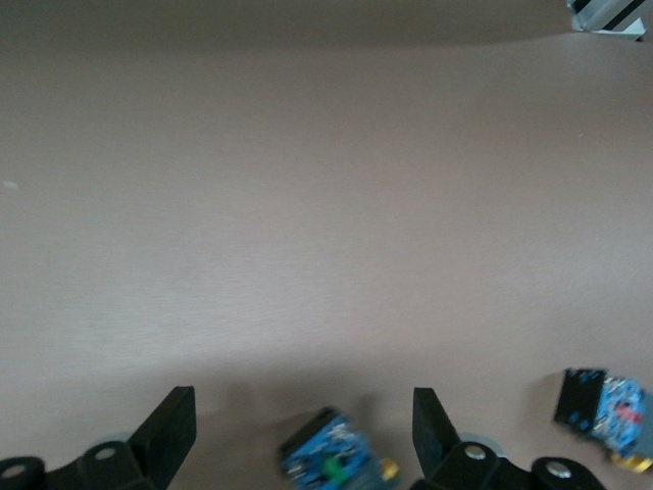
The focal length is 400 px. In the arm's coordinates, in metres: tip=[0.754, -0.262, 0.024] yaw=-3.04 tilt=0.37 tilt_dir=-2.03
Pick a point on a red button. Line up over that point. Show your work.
Red button: at (629, 413)
Where the gripper would land: (295, 388)
Error right in the picture ~ 0.172 m
Error up in the picture ~ -0.017 m
Picture right, in the arm's axes = (cos(yaw), sin(yaw)) = (cos(-3.04), sin(-3.04)) = (-0.995, -0.101)
Picture up, in the arm's axes = (-sin(yaw), cos(yaw)) = (0.101, -0.995)
Move = error right * picture right + error up * picture up = 0.172 * (-0.995, -0.101) + (-0.017) * (0.101, -0.995) = (-0.173, 0.000) m
Target = tip + move = (0.754, -0.262) + (-0.173, 0.000) = (0.581, -0.262) m
Length of the move = sqrt((-0.173)**2 + 0.000**2) = 0.173 m
Lined up to begin with (within 0.02 m)? 0.173 >= 0.02, so no
